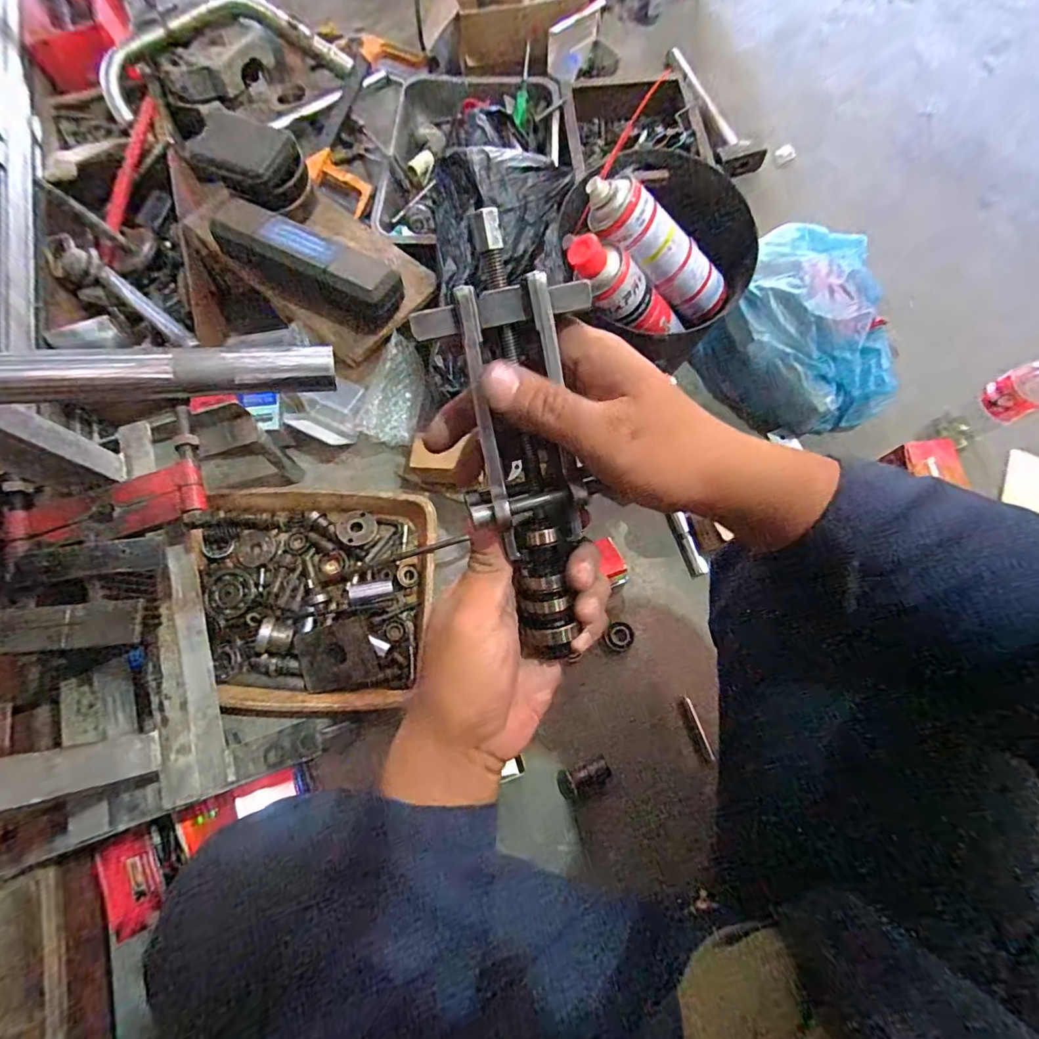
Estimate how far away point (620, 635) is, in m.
0.679
